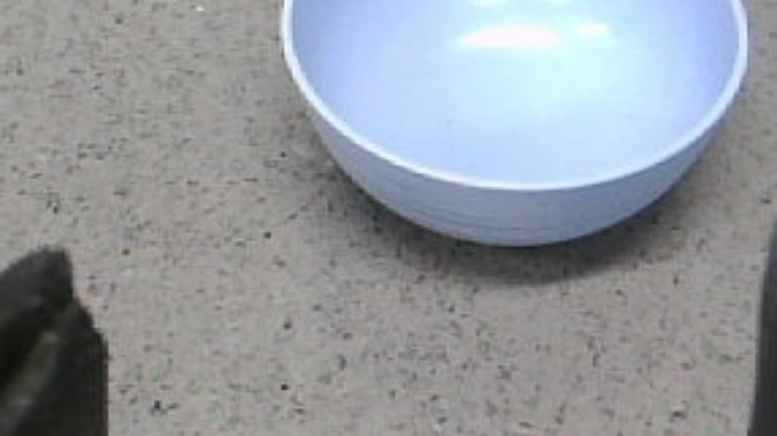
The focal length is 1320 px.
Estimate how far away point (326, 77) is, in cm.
39.5
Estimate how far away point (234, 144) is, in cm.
41.7
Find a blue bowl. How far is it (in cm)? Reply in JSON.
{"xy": [518, 52], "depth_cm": 43.7}
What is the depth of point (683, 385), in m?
0.354
